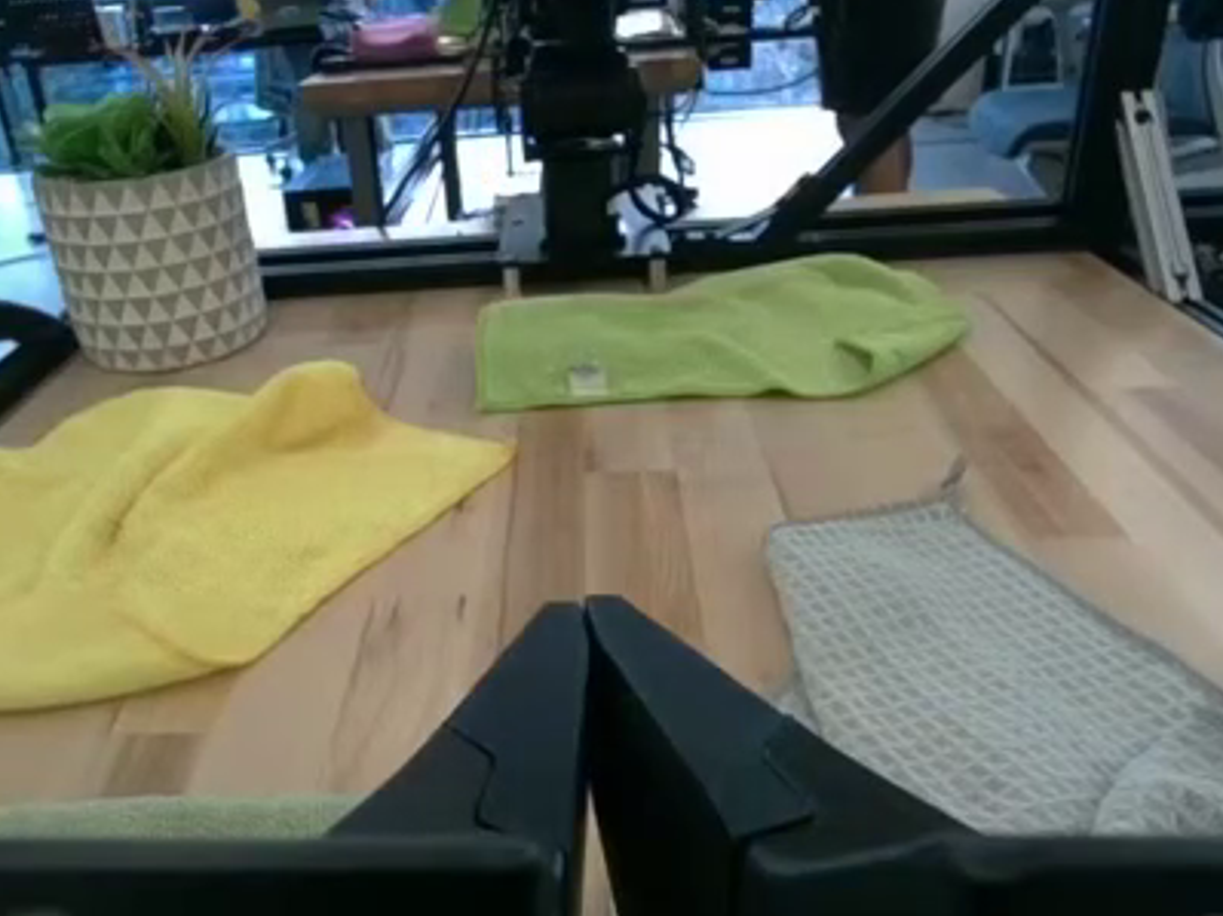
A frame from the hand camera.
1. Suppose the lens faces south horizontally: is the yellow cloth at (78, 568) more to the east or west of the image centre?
east
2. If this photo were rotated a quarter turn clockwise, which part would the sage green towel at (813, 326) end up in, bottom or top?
bottom
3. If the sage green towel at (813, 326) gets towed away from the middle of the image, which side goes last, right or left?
left
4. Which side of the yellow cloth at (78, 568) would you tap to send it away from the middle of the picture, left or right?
right
